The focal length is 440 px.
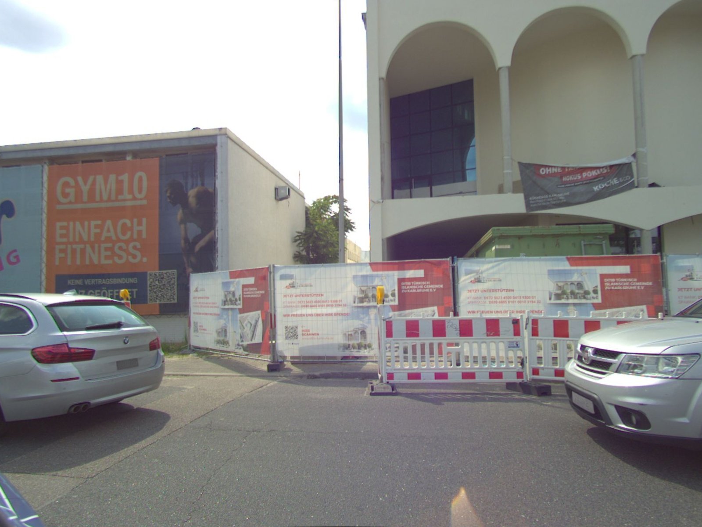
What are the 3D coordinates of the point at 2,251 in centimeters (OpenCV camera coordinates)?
(-1428, -46, 1760)

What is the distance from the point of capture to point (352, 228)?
28.8 m

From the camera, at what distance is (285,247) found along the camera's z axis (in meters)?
23.3

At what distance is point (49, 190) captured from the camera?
1746 cm

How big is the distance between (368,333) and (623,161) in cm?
1162

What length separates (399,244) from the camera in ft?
87.2

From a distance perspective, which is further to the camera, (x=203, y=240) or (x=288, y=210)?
(x=288, y=210)

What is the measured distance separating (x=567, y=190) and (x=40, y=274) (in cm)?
2013

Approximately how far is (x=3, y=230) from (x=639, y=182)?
23922mm

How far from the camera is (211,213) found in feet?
54.0

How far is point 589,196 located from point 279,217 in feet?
45.6

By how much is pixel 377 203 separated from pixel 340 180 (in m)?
5.25

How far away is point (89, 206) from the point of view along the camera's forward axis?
17.2 metres

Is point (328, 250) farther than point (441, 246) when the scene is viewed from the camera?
No

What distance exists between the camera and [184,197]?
16.6m

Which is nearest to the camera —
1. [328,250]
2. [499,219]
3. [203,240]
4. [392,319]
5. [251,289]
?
[392,319]

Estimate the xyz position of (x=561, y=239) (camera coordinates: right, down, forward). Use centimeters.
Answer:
(455, -51, 958)

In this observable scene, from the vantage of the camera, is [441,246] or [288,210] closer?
[288,210]

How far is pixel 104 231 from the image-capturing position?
16997 millimetres

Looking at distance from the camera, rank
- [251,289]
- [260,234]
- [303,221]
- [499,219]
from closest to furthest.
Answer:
[251,289] < [499,219] < [260,234] < [303,221]

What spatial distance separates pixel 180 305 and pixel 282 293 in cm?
955

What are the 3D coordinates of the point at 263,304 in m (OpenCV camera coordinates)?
(-1.76, 0.79, 8.74)

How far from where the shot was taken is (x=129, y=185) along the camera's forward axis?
16999 mm
